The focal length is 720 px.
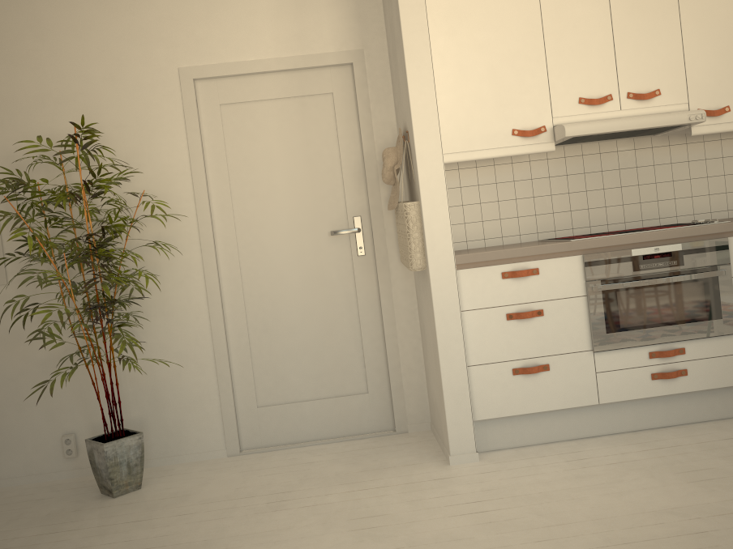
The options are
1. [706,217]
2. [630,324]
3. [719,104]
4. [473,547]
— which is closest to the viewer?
[473,547]

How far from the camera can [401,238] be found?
3473 millimetres

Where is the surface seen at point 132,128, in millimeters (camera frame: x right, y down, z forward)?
(-1197, -750, 3686)

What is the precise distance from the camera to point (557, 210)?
382 cm

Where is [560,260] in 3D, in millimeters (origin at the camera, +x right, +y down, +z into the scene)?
(886, -65, 3266)

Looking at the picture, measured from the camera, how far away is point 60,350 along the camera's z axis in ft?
12.2

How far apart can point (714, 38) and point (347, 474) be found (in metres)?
2.75

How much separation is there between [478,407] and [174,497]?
1424mm

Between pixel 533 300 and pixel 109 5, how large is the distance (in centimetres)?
258

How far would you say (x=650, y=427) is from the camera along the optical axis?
338 cm

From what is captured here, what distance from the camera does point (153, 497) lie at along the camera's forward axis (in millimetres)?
3289

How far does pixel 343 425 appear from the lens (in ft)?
12.6

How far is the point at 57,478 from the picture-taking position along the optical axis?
148 inches

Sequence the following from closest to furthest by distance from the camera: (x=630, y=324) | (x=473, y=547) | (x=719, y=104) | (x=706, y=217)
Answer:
(x=473, y=547), (x=630, y=324), (x=719, y=104), (x=706, y=217)

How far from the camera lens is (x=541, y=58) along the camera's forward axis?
3440 millimetres

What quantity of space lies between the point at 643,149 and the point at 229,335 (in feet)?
7.94

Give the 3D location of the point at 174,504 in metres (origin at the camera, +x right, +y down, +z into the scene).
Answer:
(-0.83, 1.00, 3.17)

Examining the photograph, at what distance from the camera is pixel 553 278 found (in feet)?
10.7

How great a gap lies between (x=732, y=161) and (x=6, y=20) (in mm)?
3863

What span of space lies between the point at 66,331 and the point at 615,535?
2.78m

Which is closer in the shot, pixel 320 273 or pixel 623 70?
pixel 623 70

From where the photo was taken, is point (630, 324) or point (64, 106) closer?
point (630, 324)

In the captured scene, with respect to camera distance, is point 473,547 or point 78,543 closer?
point 473,547
